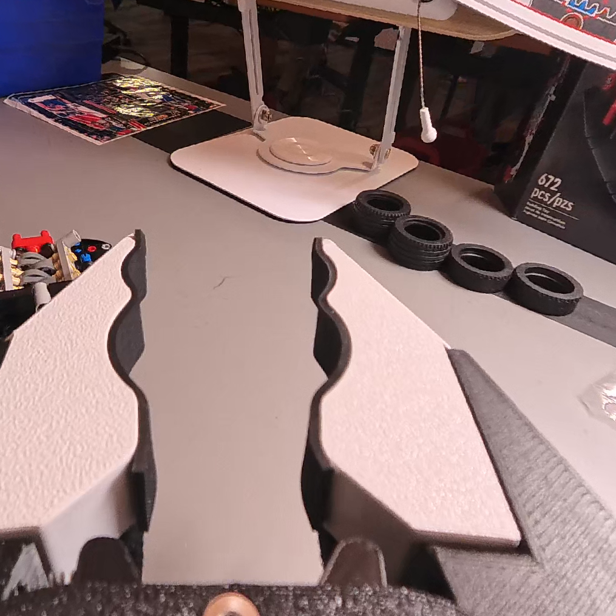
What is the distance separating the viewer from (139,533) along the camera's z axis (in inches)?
6.99

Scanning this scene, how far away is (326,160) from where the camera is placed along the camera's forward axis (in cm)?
47.2

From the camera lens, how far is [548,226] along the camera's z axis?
44.2 centimetres

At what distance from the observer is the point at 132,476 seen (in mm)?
68

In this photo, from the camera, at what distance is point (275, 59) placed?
8.591 feet

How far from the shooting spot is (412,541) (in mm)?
67

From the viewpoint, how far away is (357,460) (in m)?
0.074

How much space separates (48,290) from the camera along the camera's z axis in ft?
0.713

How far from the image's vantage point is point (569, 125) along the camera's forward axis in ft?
1.315

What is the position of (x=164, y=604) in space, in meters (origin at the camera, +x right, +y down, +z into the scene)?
(-0.016, 0.031, 0.051)
